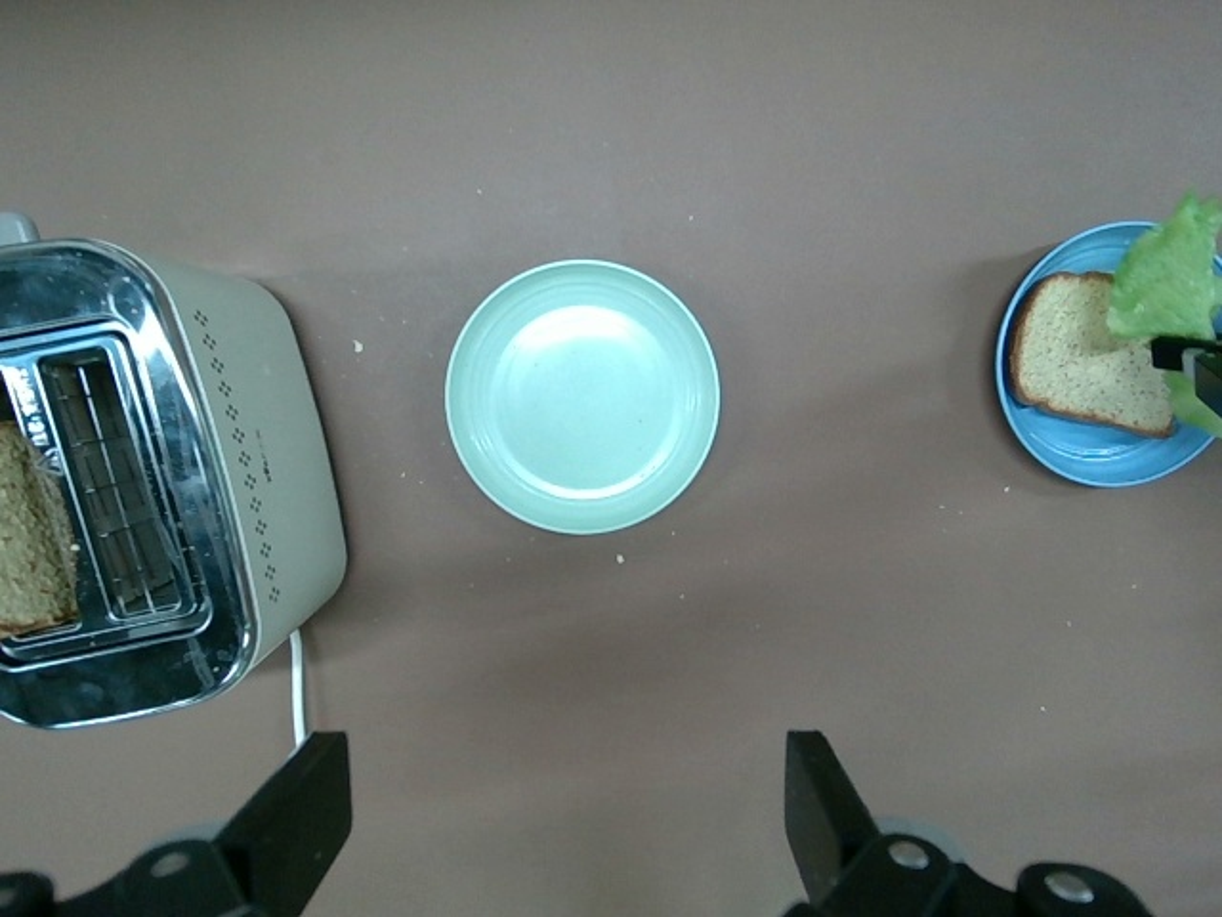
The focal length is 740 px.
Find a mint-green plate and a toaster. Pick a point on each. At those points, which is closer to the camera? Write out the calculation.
Mint-green plate: at (583, 392), depth: about 55.5 cm
Toaster: at (159, 392), depth: about 36.9 cm
Depths: 36.9 < 55.5
Closer: toaster
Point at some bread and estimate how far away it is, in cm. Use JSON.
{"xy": [1072, 371], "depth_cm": 55.0}
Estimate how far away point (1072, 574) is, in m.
0.598
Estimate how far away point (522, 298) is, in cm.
53.4
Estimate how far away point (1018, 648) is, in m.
0.605
